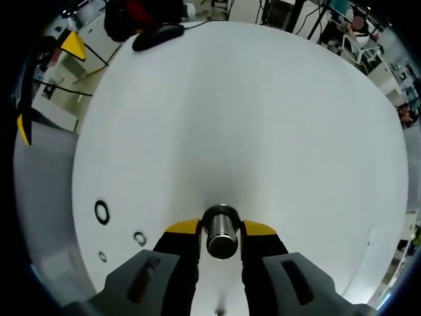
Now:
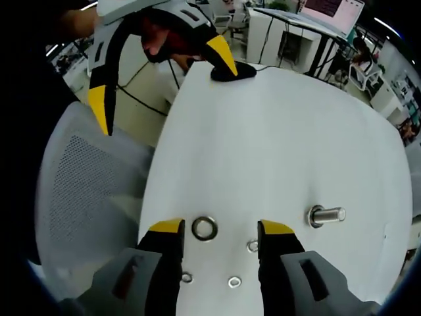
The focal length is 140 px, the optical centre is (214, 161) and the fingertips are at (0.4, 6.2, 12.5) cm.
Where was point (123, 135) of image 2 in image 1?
[48, 131]
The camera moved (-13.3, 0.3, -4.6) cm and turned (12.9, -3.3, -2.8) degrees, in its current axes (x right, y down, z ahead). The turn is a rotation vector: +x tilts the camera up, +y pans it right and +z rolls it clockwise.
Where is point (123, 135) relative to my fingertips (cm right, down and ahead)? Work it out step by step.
Same point in image 1: (48, 131)
Lens distortion: too large to triangulate
Depth ≈ 18.8 cm
Right of the camera ≈ -14.6 cm
Down from the camera ≈ -4.1 cm
From the fingertips = (right, down, depth) - fingertips = (-14.6, -4.1, 18.8) - (0.4, 6.2, 12.5) = (-15.0, -10.3, 6.3) cm
Between the fingers? no
